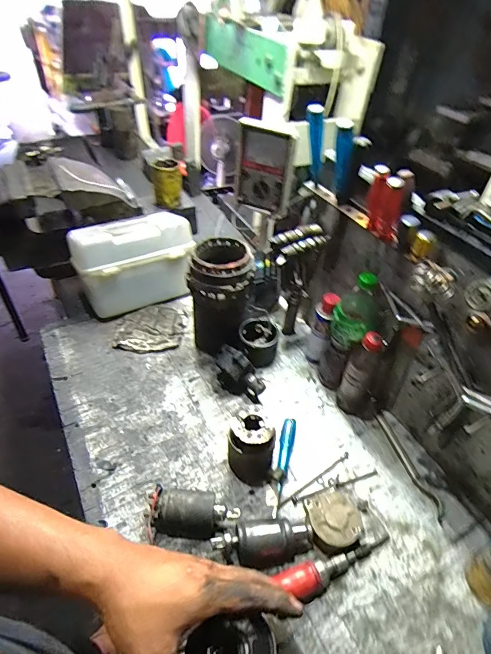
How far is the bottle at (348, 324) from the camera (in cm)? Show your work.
Opposite edges: (378, 282), (318, 375)
Real size ≈ 21.0 cm
Size in pixels = √((378 - 318)² + (375 - 282)²) = 111 px
Focal length ≈ 390 px
Depth = focal length · real size / size in pixels = 390 · 21.0 / 111 = 73.8 cm
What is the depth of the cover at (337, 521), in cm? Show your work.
Opposite edges: (325, 492), (345, 550)
Real size ≈ 9.7 cm
Size in pixels = √((345 - 325)² + (550 - 492)²) = 61 px
Depth = focal length · real size / size in pixels = 390 · 9.7 / 61 = 62.0 cm
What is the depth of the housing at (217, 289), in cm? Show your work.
Opposite edges: (229, 238), (205, 354)
Real size ≈ 25.4 cm
Size in pixels = √((229 - 205)² + (354 - 238)²) = 118 px
Depth = focal length · real size / size in pixels = 390 · 25.4 / 118 = 83.9 cm
